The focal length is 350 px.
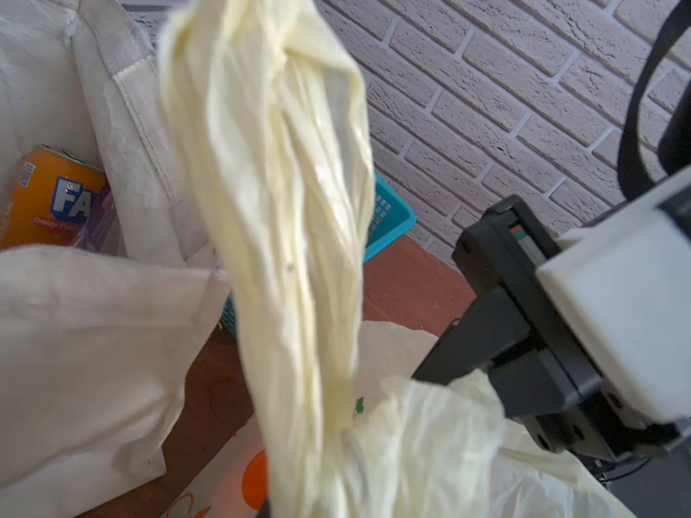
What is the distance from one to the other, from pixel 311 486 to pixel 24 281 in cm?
12.3

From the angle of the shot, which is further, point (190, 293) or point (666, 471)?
point (666, 471)

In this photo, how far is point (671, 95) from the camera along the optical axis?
510mm

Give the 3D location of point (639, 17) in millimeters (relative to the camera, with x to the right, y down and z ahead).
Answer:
(403, -308, 483)

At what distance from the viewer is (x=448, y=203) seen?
71.4 centimetres

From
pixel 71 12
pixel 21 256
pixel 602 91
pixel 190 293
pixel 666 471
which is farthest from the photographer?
pixel 666 471

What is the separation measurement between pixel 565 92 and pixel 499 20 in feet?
0.48

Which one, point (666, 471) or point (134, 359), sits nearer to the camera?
point (134, 359)

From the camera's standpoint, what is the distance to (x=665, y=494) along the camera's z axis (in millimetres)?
542

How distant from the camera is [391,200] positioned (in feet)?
1.89

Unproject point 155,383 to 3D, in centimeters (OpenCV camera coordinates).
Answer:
(-10.4, 6.4, 19.1)

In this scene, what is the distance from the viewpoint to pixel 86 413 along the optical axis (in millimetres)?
180

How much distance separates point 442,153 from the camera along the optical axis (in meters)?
0.67

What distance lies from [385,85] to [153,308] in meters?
0.61

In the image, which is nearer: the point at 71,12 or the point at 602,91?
the point at 71,12

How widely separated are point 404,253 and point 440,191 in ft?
0.48

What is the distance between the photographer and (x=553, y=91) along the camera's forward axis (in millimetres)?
559

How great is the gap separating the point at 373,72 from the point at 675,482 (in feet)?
2.77

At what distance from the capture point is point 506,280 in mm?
131

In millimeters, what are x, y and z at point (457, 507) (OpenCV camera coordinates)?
(22, 46, 67)

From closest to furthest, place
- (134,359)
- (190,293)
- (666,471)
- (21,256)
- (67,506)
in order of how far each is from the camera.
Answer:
1. (21,256)
2. (190,293)
3. (134,359)
4. (67,506)
5. (666,471)

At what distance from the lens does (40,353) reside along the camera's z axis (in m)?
0.15

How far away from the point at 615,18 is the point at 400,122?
1.095 ft
